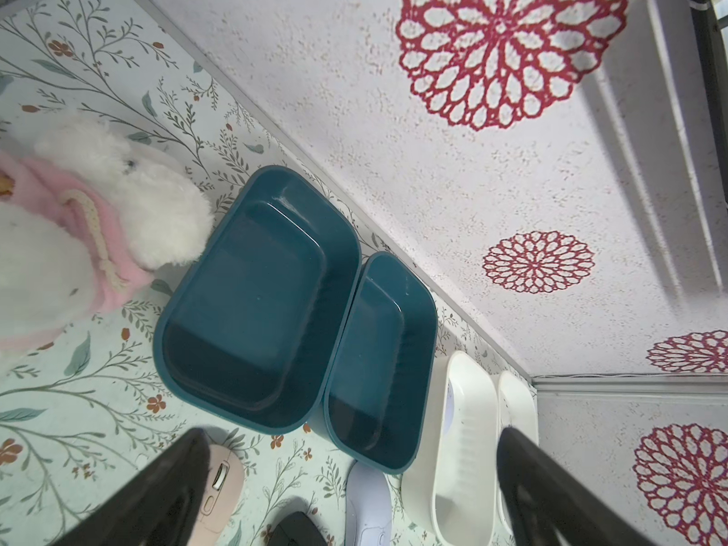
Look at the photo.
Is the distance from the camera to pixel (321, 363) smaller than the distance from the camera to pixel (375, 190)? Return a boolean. true
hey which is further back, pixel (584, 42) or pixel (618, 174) pixel (618, 174)
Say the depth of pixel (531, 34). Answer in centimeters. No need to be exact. 31 cm
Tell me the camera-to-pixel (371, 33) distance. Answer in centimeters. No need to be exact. 34 cm
